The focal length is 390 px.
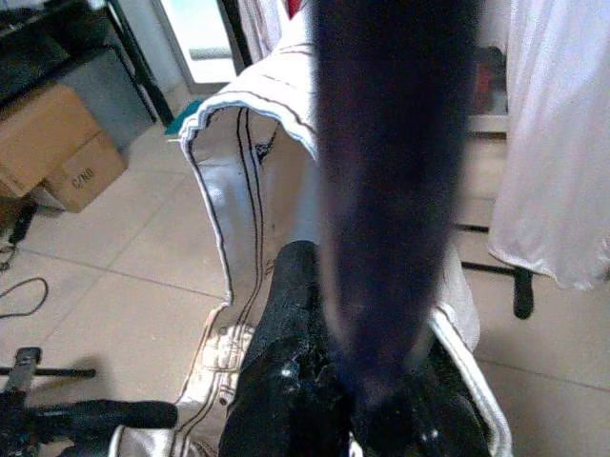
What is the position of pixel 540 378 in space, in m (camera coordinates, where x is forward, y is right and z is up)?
(0.817, 0.507, -0.331)

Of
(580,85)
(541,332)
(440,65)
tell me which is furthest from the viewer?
(541,332)

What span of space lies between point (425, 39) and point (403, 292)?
0.04 metres

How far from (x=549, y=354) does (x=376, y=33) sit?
3.273 ft

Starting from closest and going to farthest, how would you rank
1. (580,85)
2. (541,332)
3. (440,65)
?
(440,65)
(580,85)
(541,332)

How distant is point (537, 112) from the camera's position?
2.323ft

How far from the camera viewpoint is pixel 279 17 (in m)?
0.66

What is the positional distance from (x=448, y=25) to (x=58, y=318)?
57.69 inches

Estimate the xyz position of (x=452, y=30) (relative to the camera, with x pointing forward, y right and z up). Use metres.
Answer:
(0.061, 0.024, 0.031)

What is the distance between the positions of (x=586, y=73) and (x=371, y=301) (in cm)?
74.5

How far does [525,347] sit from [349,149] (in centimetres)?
97.9

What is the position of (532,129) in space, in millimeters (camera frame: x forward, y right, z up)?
(732, 438, 179)

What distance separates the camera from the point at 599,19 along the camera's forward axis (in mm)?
567

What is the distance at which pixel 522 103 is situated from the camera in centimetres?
72.0

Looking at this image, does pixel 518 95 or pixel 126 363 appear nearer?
pixel 518 95

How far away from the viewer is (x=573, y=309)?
2.908ft

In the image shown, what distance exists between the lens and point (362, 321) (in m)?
0.07

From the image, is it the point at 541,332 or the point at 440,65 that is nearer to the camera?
the point at 440,65

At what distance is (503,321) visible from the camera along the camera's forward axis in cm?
90.0

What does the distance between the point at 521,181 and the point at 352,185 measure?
0.88m

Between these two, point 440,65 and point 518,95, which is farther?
point 518,95

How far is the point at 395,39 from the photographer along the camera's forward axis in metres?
0.06

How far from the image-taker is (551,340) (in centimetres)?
85.7
